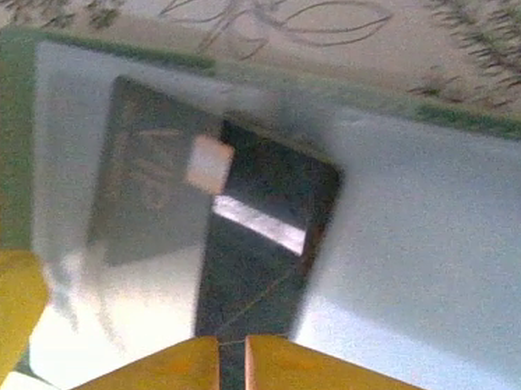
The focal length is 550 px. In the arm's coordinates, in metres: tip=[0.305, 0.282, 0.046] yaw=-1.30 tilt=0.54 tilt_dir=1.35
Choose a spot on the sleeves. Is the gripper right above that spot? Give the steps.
Sleeves: pixel (474, 241)
Spot straight below the gripper: (278, 313)
Gap right in the picture ≈ 0.036 m
Gap up in the picture ≈ 0.020 m
Picture right, in the arm's axes = (cos(yaw), sin(yaw)) = (cos(-1.30), sin(-1.30)) = (0.267, -0.964)
Picture up, in the arm's axes = (-sin(yaw), cos(yaw)) = (0.964, 0.267)
Move = gap right × picture right + gap up × picture up = 0.036 × (0.267, -0.964) + 0.020 × (0.964, 0.267) = (0.029, -0.029) m
Target = tip + move = (0.305, 0.282) + (0.029, -0.029) = (0.334, 0.253) m
Length of the move = √(0.029² + (-0.029)²) = 0.041 m
Lined up (within 0.02 m)? 0.041 ≥ 0.02, so no
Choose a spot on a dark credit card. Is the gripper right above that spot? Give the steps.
Dark credit card: pixel (264, 228)
Spot straight below the gripper: (278, 313)
Gap right in the picture ≈ -0.002 m
Gap up in the picture ≈ 0.017 m
Picture right, in the arm's axes = (cos(yaw), sin(yaw)) = (cos(-1.30), sin(-1.30)) = (0.267, -0.964)
Picture up, in the arm's axes = (-sin(yaw), cos(yaw)) = (0.964, 0.267)
Move = gap right × picture right + gap up × picture up = -0.002 × (0.267, -0.964) + 0.017 × (0.964, 0.267) = (0.016, 0.006) m
Target = tip + move = (0.305, 0.282) + (0.016, 0.006) = (0.321, 0.288) m
Length of the move = √(0.016² + 0.006²) = 0.017 m
Lined up (within 0.02 m)? 0.017 < 0.02, so yes
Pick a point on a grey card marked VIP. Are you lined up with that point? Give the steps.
Grey card marked VIP: pixel (145, 185)
Spot straight below the gripper: (278, 313)
Gap right in the picture ≈ -0.031 m
Gap up in the picture ≈ 0.023 m
Picture right, in the arm's axes = (cos(yaw), sin(yaw)) = (cos(-1.30), sin(-1.30)) = (0.267, -0.964)
Picture up, in the arm's axes = (-sin(yaw), cos(yaw)) = (0.964, 0.267)
Move = gap right × picture right + gap up × picture up = -0.031 × (0.267, -0.964) + 0.023 × (0.964, 0.267) = (0.014, 0.036) m
Target = tip + move = (0.305, 0.282) + (0.014, 0.036) = (0.319, 0.318) m
Length of the move = √(0.014² + 0.036²) = 0.039 m
Lined up (within 0.02 m)? 0.039 ≥ 0.02, so no
